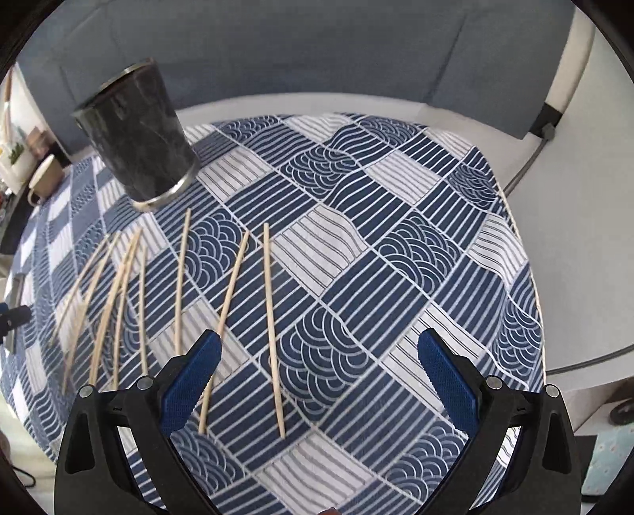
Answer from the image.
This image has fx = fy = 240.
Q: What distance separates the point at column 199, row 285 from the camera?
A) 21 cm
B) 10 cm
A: A
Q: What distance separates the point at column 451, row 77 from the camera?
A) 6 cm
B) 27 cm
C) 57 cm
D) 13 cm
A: B
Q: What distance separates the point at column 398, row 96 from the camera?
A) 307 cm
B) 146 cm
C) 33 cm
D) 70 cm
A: C
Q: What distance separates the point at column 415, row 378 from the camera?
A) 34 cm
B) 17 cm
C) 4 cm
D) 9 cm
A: B
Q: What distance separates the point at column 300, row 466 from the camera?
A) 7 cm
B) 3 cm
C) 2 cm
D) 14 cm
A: D
